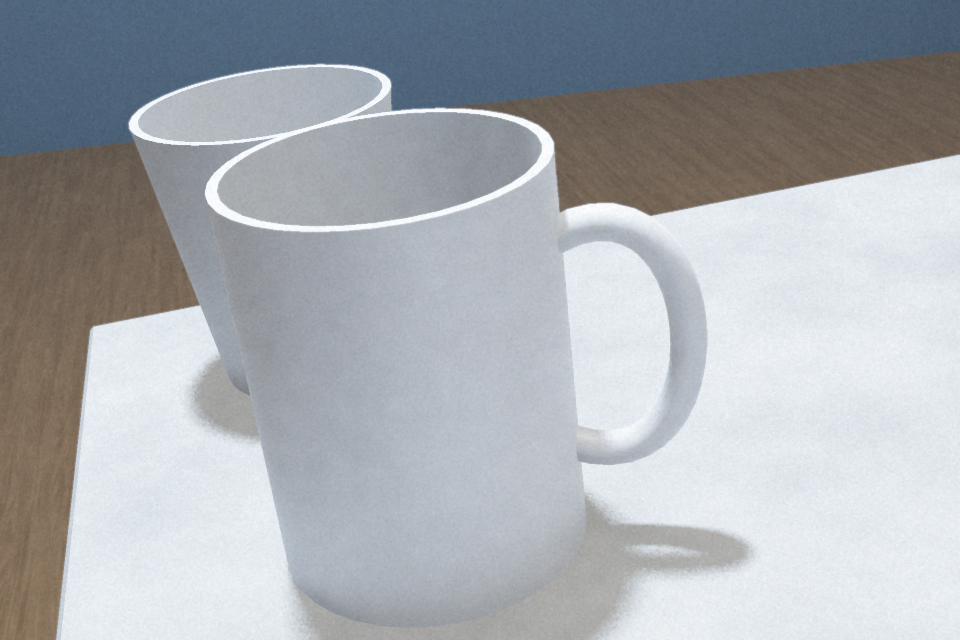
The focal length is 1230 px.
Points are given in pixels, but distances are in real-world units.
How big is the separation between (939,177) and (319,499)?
0.37 meters

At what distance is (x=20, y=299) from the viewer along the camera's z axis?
2.57 metres

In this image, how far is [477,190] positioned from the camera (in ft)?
1.17

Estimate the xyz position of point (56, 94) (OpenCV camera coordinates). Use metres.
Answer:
(-1.191, -0.634, 3.452)

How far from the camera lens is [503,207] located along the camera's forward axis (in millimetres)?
287

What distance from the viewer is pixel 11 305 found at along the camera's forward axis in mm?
2545

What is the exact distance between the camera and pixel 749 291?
48.4 cm

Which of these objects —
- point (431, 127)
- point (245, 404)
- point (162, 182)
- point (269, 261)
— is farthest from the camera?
point (245, 404)

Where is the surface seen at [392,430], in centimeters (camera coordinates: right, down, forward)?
(-2.1, 2.7, 30.0)

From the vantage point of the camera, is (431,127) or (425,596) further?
(431,127)

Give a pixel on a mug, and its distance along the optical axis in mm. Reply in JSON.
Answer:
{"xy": [428, 356], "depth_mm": 292}

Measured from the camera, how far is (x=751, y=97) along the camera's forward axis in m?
3.25

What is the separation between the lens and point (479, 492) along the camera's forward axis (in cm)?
31.2

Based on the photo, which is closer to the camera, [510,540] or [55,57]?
[510,540]

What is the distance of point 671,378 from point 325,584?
10.9cm

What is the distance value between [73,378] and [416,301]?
6.760ft

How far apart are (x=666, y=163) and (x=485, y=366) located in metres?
2.63

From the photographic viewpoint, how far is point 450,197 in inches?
14.28
